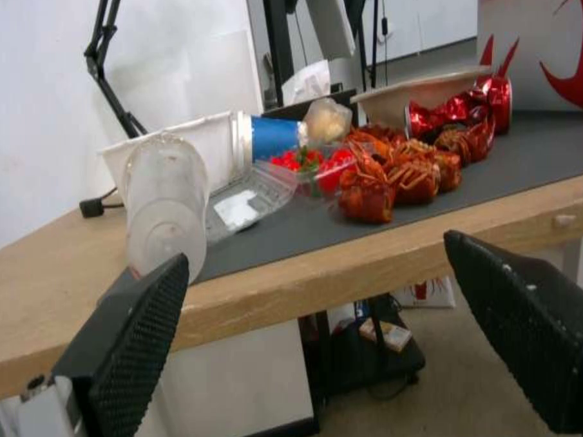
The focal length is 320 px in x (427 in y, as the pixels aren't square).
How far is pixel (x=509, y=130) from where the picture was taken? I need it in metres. Roughly 0.412 metres
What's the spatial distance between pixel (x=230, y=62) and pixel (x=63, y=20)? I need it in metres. Roughly 0.415 metres
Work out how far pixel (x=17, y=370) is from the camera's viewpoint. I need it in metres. Roughly 0.227 metres
